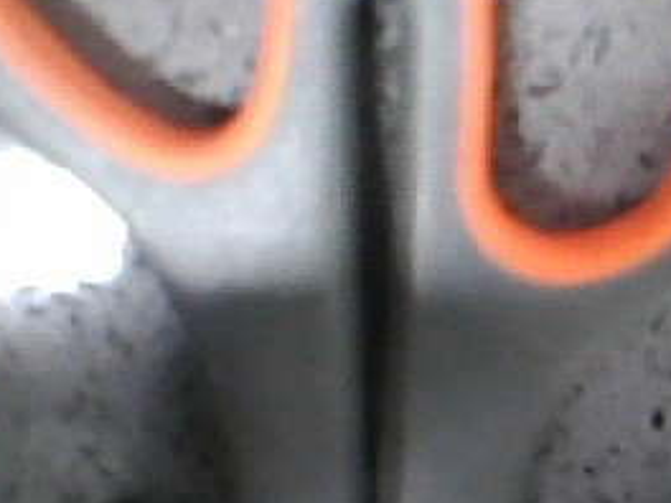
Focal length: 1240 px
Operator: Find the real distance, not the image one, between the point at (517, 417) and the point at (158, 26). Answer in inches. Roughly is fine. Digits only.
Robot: 2
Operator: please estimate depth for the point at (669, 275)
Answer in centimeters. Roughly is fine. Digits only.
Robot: 11
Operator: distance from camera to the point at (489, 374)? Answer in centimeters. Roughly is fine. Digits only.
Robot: 11
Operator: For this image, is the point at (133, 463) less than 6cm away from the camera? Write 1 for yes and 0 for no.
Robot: 0
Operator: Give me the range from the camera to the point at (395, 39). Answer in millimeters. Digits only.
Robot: 109
